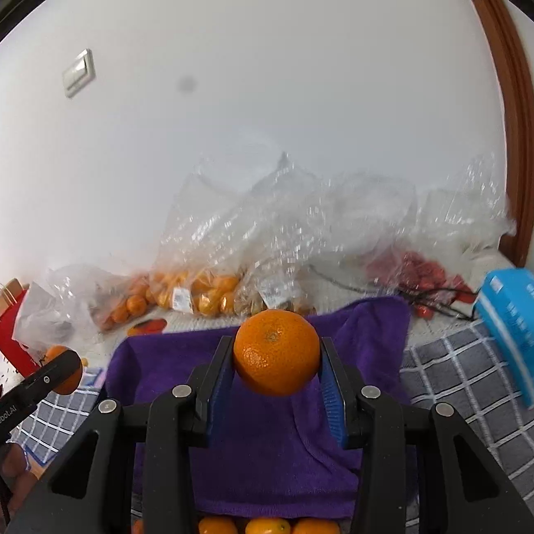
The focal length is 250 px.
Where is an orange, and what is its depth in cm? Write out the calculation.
Position in the image: (277, 345)
Endpoints: (233, 352), (320, 352)
Apparent size = 320 - 233 = 87 px
Physical size ~ 3.7 cm
Distance = focal length * physical size / apparent size = 250 * 3.7 / 87 = 10.6 cm
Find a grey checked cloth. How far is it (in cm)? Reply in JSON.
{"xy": [480, 386], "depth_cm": 17.4}
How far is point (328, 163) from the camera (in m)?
0.356
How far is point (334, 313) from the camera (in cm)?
28.0
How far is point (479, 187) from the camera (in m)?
0.256
